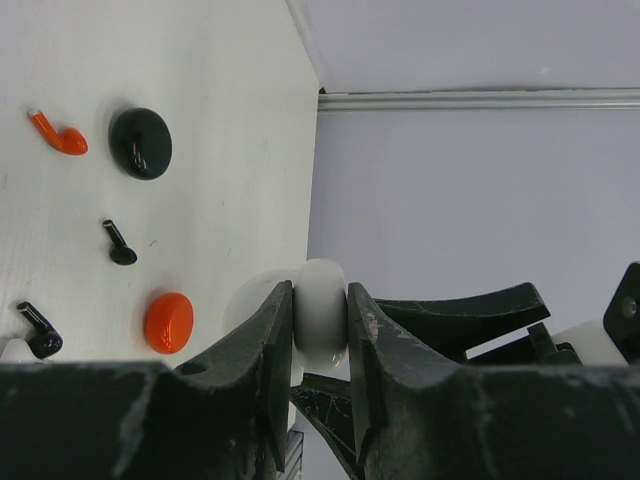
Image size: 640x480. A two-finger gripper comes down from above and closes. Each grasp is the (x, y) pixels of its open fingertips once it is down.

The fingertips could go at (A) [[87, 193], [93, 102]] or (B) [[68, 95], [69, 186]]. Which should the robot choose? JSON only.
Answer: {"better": "B", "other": "slips"}

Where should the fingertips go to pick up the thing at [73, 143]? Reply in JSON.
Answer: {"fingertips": [[60, 189], [71, 93]]}

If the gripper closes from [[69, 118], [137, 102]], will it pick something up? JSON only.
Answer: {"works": false, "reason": "slips"}

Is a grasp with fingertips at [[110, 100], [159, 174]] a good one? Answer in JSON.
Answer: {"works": true}

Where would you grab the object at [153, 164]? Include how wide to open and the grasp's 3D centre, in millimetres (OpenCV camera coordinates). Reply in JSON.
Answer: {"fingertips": [[130, 92], [140, 194]], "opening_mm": 69, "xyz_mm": [-133, -66, 271]}

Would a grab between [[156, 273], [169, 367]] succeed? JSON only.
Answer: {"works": true}

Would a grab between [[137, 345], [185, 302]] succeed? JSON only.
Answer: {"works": true}

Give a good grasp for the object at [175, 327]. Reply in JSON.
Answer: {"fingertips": [[155, 367], [171, 279]]}

